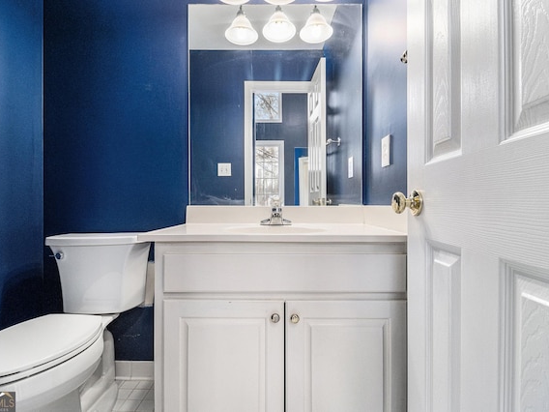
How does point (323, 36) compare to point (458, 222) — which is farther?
point (323, 36)

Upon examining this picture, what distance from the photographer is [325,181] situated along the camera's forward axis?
1.54 m

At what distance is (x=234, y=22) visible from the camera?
149 centimetres

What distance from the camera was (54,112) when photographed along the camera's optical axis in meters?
1.53

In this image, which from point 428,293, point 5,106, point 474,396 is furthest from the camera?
point 5,106

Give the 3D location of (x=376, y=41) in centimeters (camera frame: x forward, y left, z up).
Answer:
(136, -45, 74)

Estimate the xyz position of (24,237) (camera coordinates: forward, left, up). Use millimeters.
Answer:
(1432, 1226, -154)

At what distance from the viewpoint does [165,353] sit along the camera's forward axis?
3.02 feet

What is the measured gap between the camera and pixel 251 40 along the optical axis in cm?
151

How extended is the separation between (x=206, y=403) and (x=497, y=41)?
1117 mm

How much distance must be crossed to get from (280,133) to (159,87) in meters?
0.67

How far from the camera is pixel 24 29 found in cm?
144

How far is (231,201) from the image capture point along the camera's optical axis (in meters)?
1.52

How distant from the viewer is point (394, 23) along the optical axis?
3.85ft

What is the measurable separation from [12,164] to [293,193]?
4.37 feet

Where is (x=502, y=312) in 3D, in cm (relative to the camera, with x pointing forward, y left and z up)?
(46, -34, -16)

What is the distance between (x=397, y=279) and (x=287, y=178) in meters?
0.75

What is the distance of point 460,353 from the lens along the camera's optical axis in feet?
1.85

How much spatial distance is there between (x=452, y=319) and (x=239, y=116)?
1.26 m

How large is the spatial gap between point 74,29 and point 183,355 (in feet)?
5.54

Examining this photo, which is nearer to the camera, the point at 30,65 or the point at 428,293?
the point at 428,293

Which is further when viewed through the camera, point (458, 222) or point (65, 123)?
point (65, 123)

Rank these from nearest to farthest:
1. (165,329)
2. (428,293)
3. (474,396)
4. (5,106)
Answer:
1. (474,396)
2. (428,293)
3. (165,329)
4. (5,106)
